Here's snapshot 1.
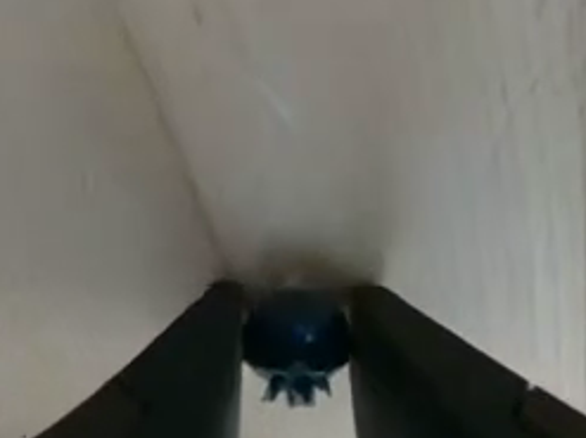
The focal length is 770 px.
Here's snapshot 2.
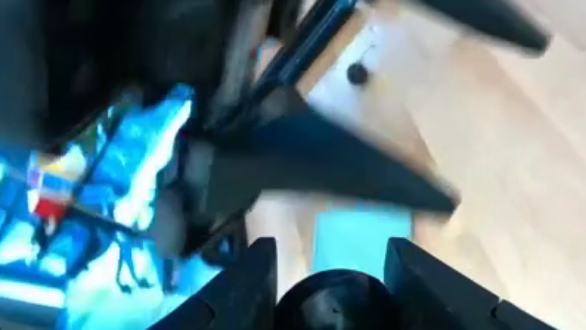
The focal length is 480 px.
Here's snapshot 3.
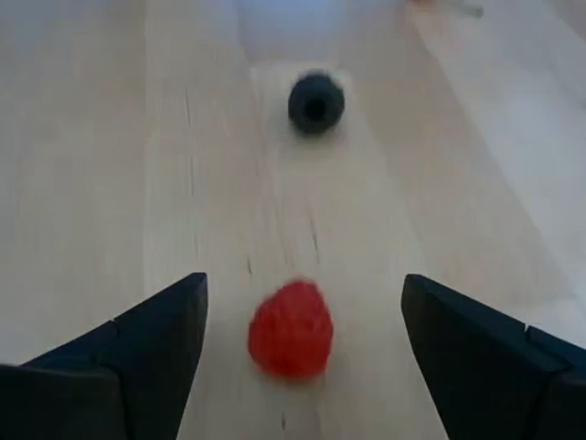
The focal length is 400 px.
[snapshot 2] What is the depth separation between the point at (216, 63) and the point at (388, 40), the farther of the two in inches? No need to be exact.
16 in
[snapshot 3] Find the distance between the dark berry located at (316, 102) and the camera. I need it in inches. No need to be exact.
6 in
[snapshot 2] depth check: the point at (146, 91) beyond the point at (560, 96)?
No
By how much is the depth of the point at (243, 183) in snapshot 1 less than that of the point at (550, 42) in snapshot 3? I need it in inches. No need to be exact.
5 in
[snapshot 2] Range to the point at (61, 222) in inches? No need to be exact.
97 in
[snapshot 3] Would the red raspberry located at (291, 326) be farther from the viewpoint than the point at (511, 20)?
No
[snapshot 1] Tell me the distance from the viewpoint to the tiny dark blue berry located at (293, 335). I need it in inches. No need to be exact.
4 in
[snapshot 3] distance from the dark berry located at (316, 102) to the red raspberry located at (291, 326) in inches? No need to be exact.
4 in
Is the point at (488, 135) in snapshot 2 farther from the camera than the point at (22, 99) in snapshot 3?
Yes
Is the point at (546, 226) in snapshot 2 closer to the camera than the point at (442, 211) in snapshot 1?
No
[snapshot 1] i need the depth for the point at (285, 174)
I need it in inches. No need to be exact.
4 in
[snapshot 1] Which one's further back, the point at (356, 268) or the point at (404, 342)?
The point at (356, 268)
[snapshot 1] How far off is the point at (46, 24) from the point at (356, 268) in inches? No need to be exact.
2 in
